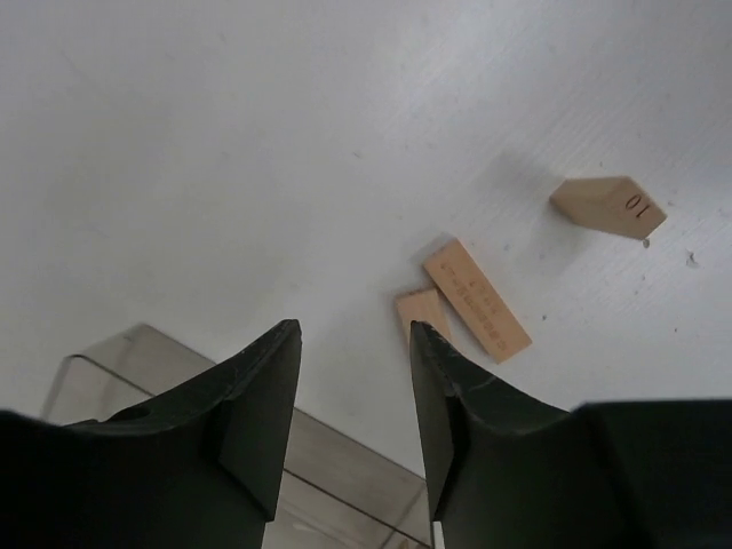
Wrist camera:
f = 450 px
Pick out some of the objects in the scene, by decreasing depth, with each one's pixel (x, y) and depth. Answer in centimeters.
- wooden block: [452, 268], 25.3 cm
- wooden block: [617, 205], 18.2 cm

